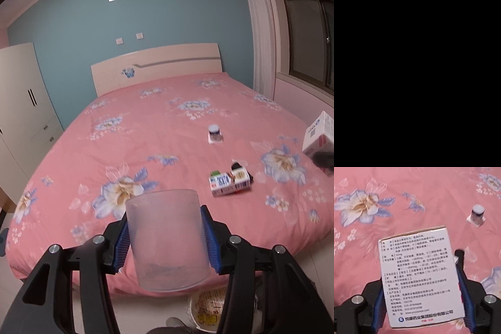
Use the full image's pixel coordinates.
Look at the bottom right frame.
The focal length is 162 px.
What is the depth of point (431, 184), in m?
0.758
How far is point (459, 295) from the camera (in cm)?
8.3
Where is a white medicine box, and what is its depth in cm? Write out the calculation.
Location: (418, 278)
Opposite edges: (383, 285), (457, 271)
Apparent span = sqrt((457 - 383)^2 + (285 - 271)^2) = 75 px
Actual span ≈ 4.3 cm
Distance from the camera = focal length * actual span / apparent span = 162 * 4.3 / 75 = 9.3 cm
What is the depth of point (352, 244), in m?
0.454
